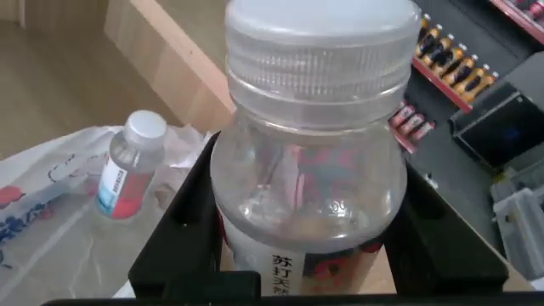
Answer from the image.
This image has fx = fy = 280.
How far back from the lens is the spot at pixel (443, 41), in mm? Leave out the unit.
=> 1585
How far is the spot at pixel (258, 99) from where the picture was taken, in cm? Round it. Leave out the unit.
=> 7
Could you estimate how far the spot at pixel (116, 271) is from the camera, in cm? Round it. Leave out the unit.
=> 32
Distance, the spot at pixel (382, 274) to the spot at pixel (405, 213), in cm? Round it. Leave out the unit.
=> 33
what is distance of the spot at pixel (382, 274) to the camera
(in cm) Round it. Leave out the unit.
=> 37
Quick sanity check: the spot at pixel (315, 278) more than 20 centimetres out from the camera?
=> No
